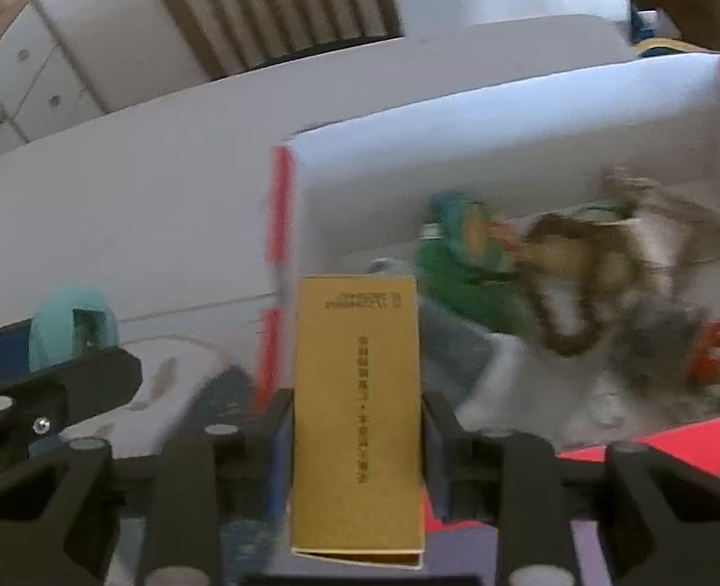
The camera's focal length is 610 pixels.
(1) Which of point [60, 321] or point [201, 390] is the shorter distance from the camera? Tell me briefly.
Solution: Point [60, 321] is the nearer one.
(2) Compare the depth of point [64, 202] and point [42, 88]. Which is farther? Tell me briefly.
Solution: That's point [42, 88].
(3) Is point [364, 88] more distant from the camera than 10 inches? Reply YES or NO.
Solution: YES.
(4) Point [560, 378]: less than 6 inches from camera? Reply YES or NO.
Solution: NO.
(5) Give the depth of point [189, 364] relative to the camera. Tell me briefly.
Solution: Roughly 16.9 inches.
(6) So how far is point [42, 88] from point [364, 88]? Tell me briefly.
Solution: About 38.3 inches.
